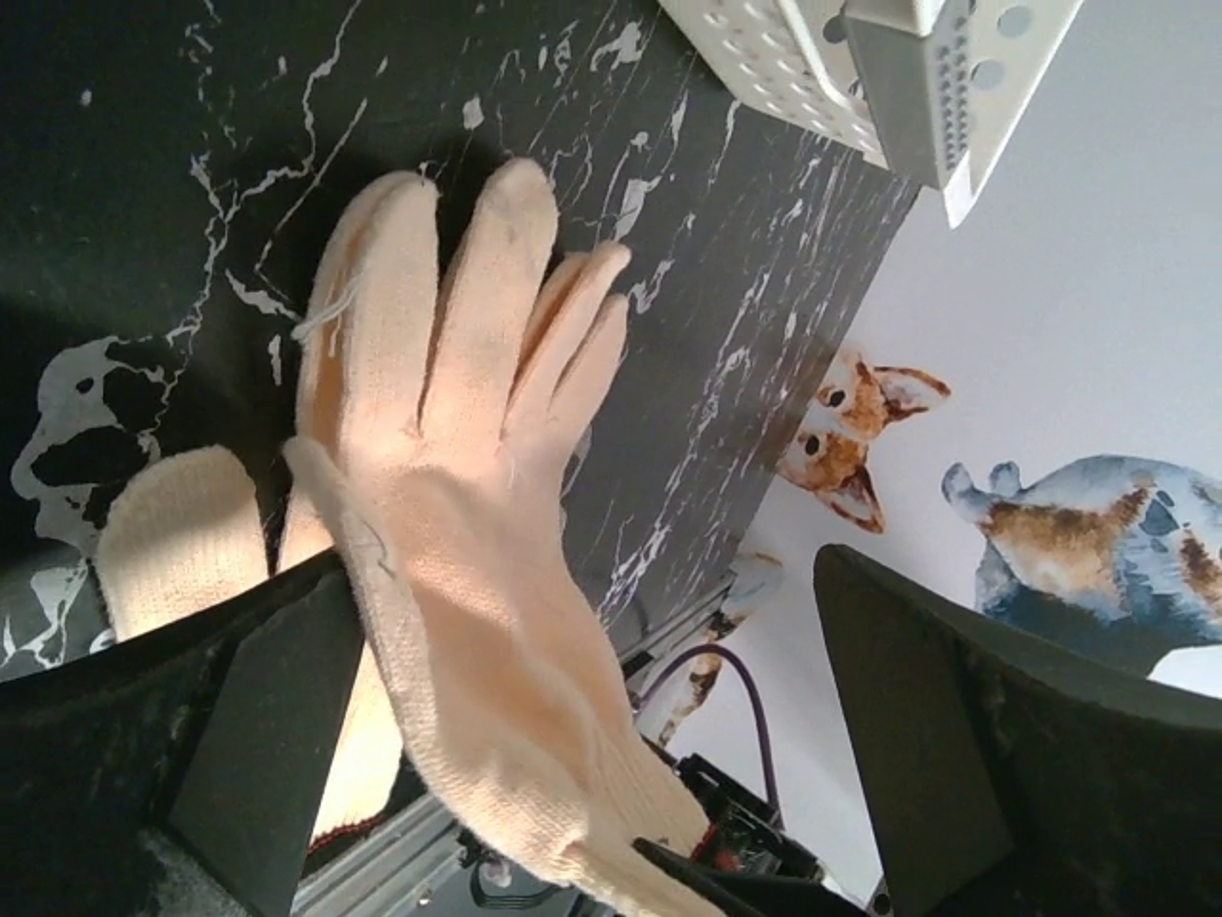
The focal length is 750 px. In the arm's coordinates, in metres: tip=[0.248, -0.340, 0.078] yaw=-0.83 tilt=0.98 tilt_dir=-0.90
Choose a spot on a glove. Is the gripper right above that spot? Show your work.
Glove: at (464, 386)
Spot straight below the gripper: (402, 445)
Offset right in the image ≈ 0.020 m
Offset up in the image ≈ 0.002 m
Image right, in the arm's axes = (cos(yaw), sin(yaw)) = (cos(-0.83), sin(-0.83)) = (0.675, -0.738)
Image up, in the arm's axes = (-sin(yaw), cos(yaw)) = (0.738, 0.675)
Move = offset right × image right + offset up × image up = 0.020 × (0.675, -0.738) + 0.002 × (0.738, 0.675) = (0.015, -0.013) m
New position = tip + move = (0.248, -0.340) + (0.015, -0.013) = (0.263, -0.353) m
Length of the move = √(0.015² + (-0.013)²) = 0.01985 m
Lined up (within 0.02 m)? 0.01985 < 0.02, so yes
